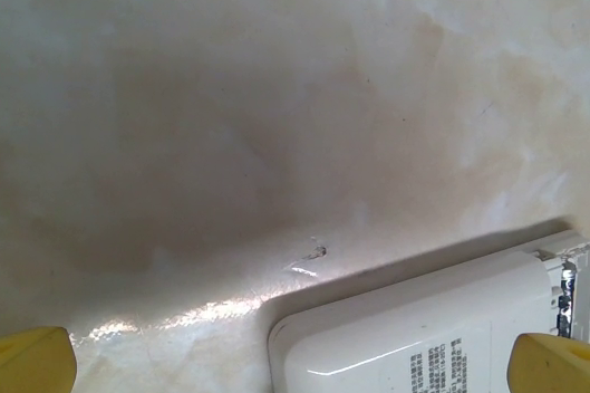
Query: How far back from the lens is the remote near column 429, row 366, in cm?
Result: 12.9 centimetres
Query: Is the remote near column 429, row 366 to the gripper's left or to its right?
Result: right
